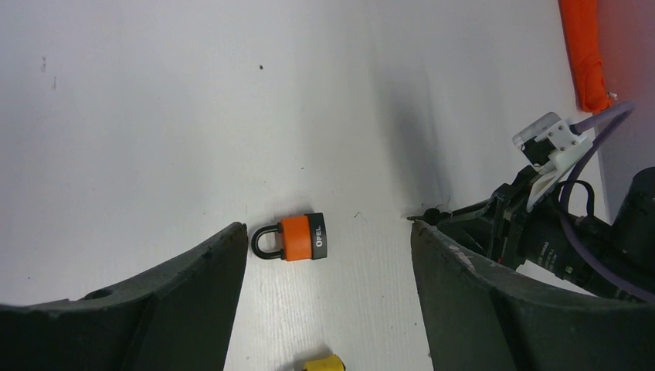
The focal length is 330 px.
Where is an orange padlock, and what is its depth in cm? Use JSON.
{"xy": [301, 229], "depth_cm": 32.4}
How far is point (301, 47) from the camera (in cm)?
36.3
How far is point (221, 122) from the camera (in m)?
0.321
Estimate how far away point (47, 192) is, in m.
0.260
